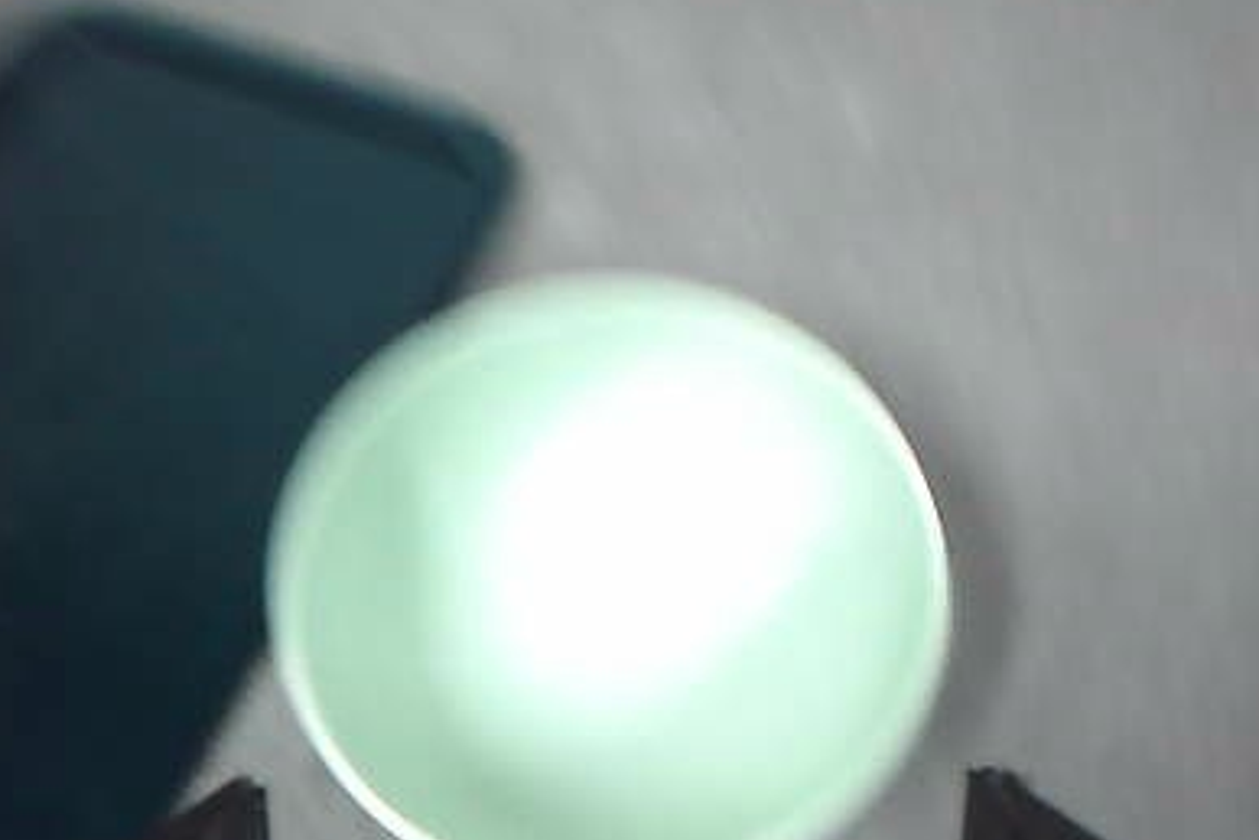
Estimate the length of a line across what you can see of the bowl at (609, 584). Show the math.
Actual span: about 14.1 cm
Edge pixels: (268, 592), (951, 592)
Span in the image = 951 - 268 = 683 px
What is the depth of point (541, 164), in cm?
41.7
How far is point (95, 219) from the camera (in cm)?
40.5
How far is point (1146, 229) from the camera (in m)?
0.40
